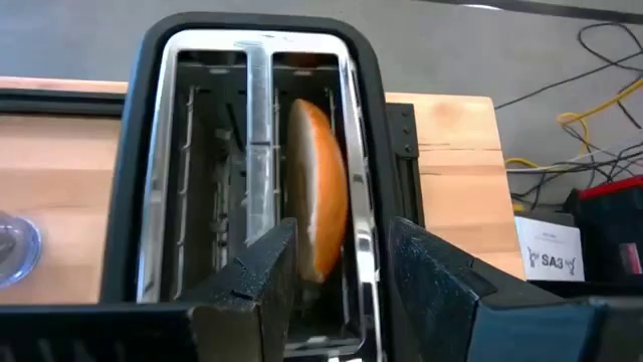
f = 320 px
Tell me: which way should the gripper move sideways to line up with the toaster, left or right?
left
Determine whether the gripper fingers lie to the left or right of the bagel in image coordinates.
right
